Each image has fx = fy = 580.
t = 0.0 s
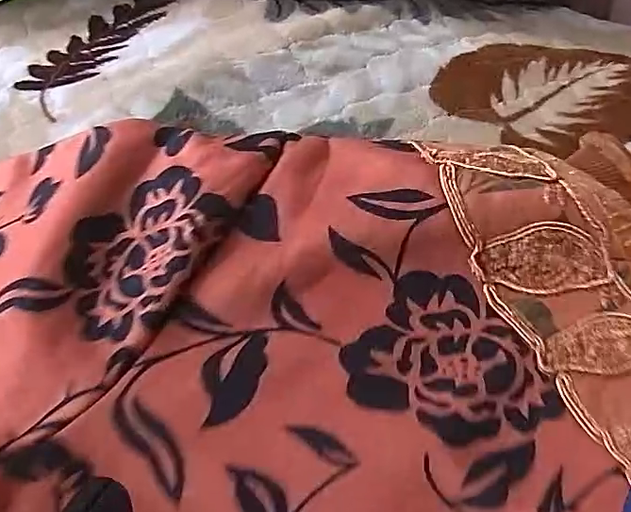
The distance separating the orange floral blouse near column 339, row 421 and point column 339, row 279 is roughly 52 mm.
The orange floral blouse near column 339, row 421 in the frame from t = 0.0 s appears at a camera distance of 173 mm.
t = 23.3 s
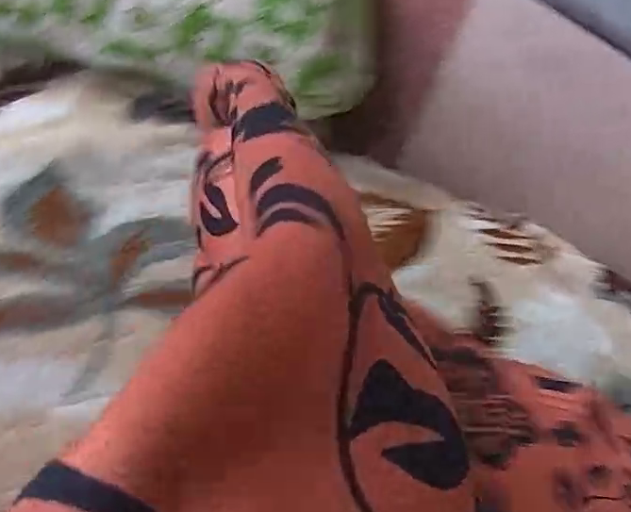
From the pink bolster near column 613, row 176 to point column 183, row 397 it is 572 mm.
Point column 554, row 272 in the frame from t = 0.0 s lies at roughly 204 mm from the camera.
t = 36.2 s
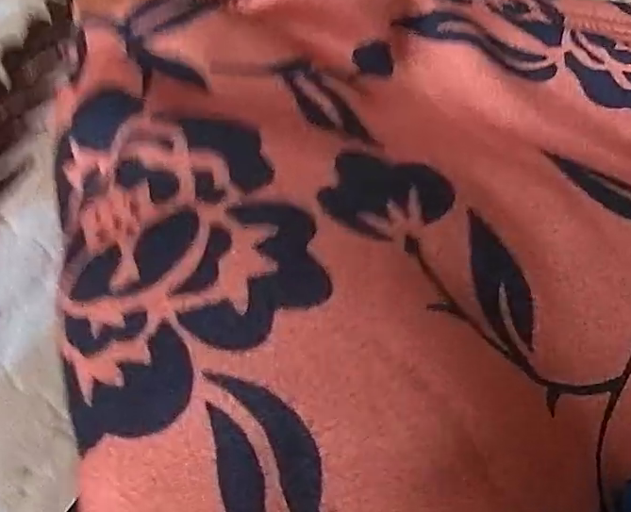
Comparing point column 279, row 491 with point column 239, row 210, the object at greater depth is point column 239, row 210.
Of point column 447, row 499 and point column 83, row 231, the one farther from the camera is point column 83, row 231.
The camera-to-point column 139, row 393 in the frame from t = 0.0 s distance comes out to 177 mm.
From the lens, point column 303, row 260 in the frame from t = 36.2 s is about 88 mm away.
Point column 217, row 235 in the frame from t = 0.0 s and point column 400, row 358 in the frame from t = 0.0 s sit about 81 mm from each other.
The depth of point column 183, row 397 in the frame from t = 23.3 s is 69 mm.
